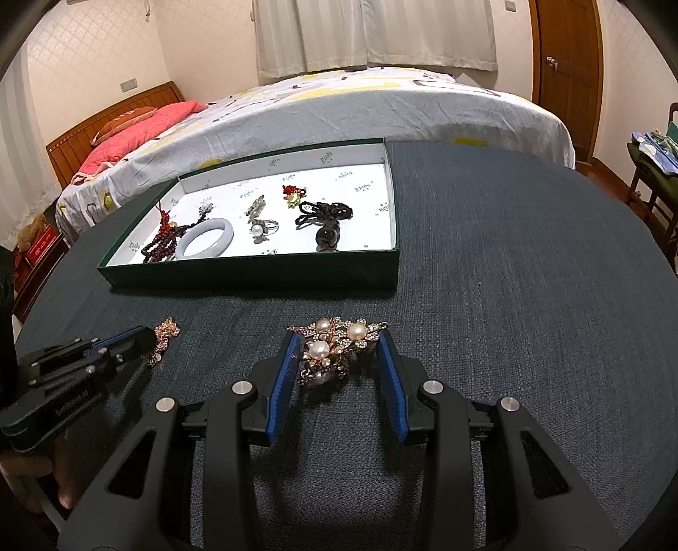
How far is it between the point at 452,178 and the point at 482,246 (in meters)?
0.137

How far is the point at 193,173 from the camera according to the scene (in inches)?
13.57

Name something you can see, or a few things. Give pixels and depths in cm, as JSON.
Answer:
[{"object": "knobbly pearl brooch", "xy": [334, 347], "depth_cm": 11.7}, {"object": "woven dark worktop", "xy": [508, 263], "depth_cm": 17.7}]

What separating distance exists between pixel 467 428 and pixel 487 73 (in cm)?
210.1

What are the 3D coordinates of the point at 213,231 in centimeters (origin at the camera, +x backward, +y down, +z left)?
(-26.3, -4.7, 13.8)

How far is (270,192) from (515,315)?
11.26 inches

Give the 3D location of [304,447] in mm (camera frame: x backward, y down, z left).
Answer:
(-113, 90, 17)

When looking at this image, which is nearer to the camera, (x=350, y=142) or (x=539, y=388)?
(x=539, y=388)

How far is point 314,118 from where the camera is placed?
1.492ft

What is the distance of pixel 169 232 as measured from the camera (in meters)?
0.268

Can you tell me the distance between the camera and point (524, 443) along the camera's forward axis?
0.154 ft

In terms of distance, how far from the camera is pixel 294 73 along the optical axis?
142.1 centimetres

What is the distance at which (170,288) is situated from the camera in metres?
0.209

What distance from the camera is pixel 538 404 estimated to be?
0.102 metres

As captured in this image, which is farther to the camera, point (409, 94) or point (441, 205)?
point (409, 94)

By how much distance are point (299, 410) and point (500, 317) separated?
0.448 ft

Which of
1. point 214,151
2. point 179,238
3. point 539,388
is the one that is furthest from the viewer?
point 214,151

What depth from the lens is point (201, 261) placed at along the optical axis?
173 mm
